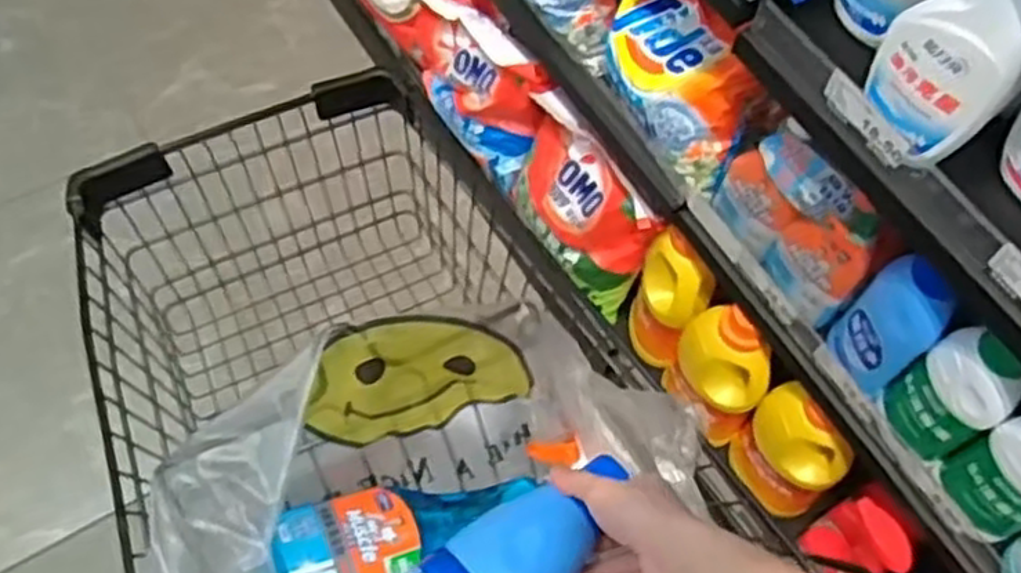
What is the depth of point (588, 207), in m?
1.286
